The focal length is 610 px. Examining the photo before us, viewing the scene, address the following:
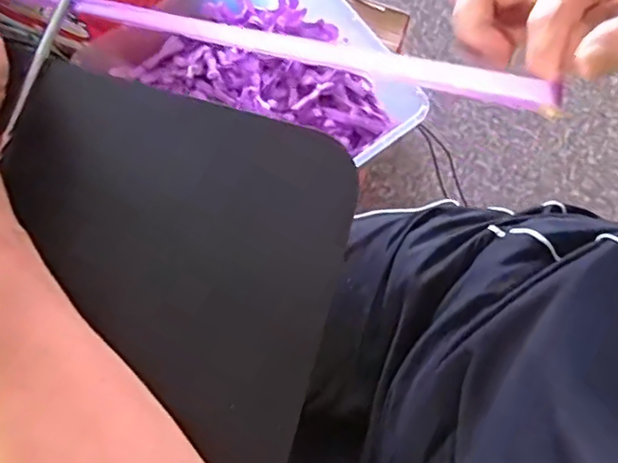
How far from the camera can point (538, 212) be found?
50.5cm

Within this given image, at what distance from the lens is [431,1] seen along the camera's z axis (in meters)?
1.177

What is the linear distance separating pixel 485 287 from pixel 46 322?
295mm

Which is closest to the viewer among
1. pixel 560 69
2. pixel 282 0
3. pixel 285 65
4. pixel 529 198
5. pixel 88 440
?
pixel 88 440

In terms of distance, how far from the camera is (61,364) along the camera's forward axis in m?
0.232

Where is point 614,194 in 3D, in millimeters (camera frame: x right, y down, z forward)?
(569, -68, 1077)

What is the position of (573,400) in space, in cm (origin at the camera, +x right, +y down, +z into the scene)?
(11.2, 7.1, 25.1)

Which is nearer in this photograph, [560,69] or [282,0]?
[560,69]

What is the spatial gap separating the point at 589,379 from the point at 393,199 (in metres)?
0.807

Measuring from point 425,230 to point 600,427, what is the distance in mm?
295

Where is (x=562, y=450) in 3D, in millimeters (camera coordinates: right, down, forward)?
(102, 88, 242)

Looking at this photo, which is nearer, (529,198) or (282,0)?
(282,0)

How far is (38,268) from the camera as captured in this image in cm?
25.8

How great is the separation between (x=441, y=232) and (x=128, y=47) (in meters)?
0.469

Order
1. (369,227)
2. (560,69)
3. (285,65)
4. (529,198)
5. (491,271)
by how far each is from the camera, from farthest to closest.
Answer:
(529,198), (285,65), (369,227), (491,271), (560,69)

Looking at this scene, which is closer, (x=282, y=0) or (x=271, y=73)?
(x=271, y=73)

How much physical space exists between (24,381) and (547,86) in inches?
8.86

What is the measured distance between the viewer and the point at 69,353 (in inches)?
9.40

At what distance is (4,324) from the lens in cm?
22.3

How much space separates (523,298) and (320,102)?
39.0 cm

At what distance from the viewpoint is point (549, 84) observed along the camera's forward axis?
24.3cm

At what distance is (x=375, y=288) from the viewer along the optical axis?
0.513 meters

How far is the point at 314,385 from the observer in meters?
0.523
